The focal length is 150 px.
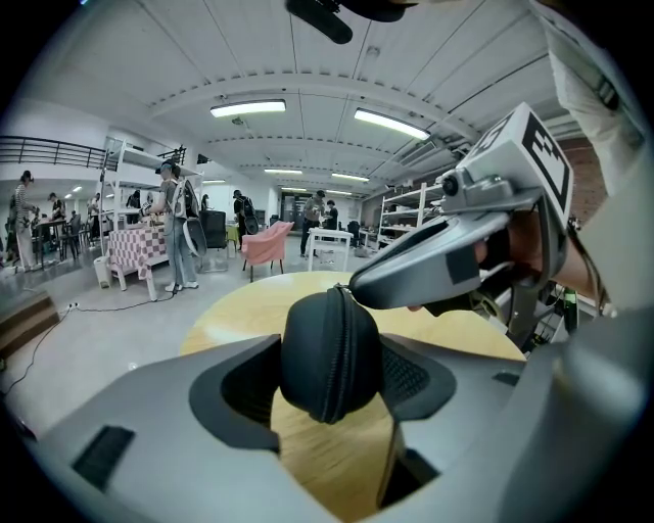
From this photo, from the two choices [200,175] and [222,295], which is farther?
[200,175]

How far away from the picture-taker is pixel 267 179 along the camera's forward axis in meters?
4.90

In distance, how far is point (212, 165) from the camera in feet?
14.72

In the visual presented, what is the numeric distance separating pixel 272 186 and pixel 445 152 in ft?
16.65

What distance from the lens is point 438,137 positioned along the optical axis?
2.06m

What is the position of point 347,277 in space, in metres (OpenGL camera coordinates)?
(0.070, -0.055, -0.492)

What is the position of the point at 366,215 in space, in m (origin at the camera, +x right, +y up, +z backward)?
(1.475, 1.668, -5.470)

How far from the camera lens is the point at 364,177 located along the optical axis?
182.35 inches

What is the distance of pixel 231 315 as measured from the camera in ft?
0.75

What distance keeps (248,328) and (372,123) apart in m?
3.48

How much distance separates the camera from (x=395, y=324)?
0.26 m

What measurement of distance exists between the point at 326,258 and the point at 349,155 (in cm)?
289.4

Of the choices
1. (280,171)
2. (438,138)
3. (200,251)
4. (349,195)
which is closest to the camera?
(200,251)

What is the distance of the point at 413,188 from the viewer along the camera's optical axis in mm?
3268

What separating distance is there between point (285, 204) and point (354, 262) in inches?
128.77

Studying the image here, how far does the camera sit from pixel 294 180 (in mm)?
4977

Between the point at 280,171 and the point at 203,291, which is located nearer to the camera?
the point at 203,291

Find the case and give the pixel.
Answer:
(332, 347)
